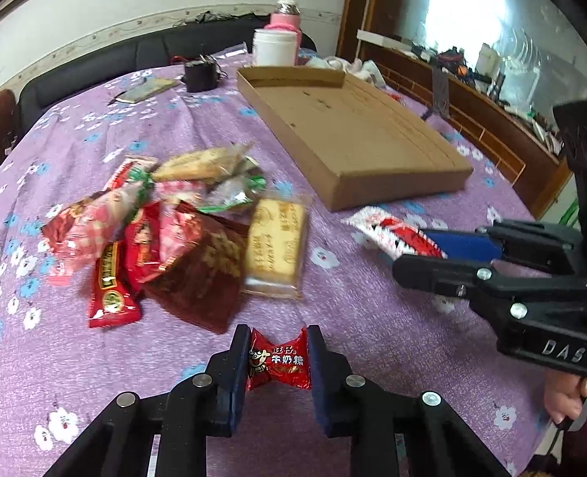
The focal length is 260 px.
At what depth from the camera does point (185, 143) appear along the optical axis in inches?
9.73

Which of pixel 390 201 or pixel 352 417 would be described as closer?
pixel 352 417

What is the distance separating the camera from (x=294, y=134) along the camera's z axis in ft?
0.697

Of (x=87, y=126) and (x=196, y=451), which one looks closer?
(x=196, y=451)

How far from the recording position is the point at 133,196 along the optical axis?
0.512ft

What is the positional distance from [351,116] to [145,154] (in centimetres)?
27.5

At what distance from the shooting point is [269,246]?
0.161 metres

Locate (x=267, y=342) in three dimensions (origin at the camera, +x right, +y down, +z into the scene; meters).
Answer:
(-0.012, 0.049, 0.113)

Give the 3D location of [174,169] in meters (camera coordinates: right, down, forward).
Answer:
(-0.096, -0.059, 0.188)

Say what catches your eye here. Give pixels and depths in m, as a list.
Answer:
- small red candy (279, 364): 0.101 m
- purple flowered cloth (321, 311): 0.147 m
- packet (387, 232): 0.131 m

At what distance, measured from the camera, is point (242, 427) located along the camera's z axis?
9.7 cm

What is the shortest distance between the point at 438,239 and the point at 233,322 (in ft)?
0.430

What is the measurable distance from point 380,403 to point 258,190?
0.548ft

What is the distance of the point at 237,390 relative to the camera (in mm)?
72

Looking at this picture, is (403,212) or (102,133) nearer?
(403,212)

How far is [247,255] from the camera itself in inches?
6.09

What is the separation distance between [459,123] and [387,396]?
1100 millimetres

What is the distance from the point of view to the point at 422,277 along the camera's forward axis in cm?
11.3
